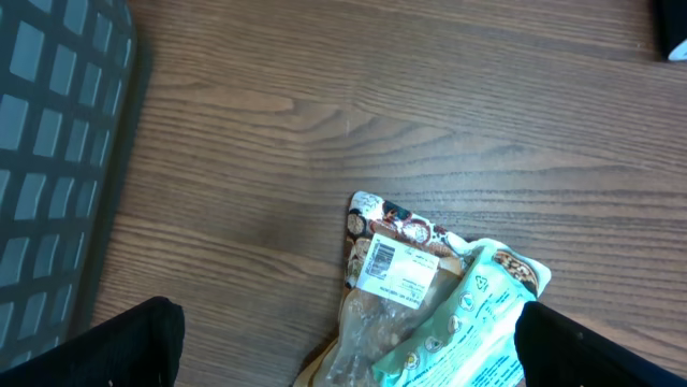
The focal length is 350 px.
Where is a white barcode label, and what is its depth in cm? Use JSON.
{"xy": [399, 268], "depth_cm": 23.9}
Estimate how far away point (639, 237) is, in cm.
26.4
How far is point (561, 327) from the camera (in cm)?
7.7
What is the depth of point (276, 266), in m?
0.28
